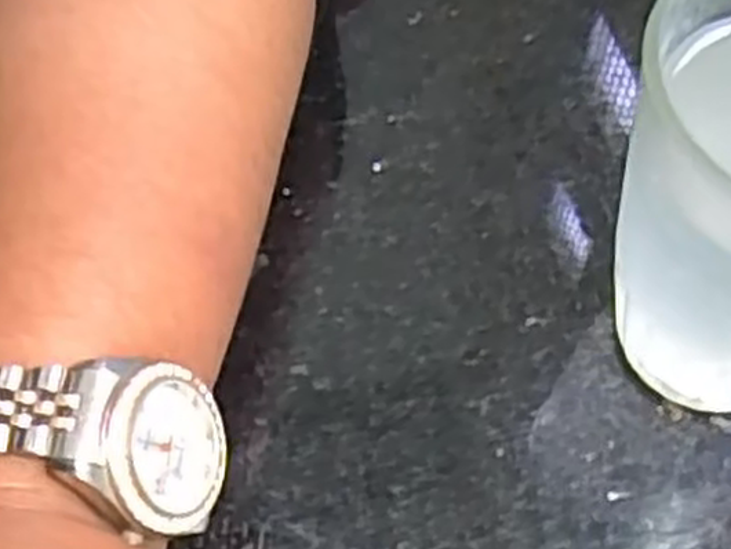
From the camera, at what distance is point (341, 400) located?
23.7 cm

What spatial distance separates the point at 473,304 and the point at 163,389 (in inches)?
3.47

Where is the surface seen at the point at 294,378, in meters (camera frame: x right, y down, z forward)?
(-0.016, 0.024, 0.241)

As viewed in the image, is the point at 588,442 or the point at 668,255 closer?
the point at 668,255

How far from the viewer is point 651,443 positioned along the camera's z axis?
22.8 centimetres

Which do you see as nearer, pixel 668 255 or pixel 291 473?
pixel 668 255

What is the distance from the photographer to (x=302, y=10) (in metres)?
0.245

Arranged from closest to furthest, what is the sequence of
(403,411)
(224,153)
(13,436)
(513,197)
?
(13,436)
(224,153)
(403,411)
(513,197)

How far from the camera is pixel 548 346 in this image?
241 millimetres

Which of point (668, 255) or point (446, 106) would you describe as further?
point (446, 106)

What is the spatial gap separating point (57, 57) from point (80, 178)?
28mm

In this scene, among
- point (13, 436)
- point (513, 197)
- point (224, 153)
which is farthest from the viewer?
point (513, 197)

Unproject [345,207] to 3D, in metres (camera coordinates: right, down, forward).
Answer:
(-0.005, -0.017, 0.263)

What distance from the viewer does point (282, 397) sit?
0.239m

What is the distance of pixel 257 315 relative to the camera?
0.816ft

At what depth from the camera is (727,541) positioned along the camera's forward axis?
0.217 m

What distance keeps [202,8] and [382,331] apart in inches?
3.27

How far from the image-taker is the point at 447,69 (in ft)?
0.919

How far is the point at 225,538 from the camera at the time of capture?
22.4cm

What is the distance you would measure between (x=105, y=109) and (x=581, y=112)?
0.127m

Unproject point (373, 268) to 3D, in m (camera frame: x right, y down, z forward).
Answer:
(0.002, -0.002, 0.252)

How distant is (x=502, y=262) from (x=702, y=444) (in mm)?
64

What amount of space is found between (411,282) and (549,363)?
1.53 inches
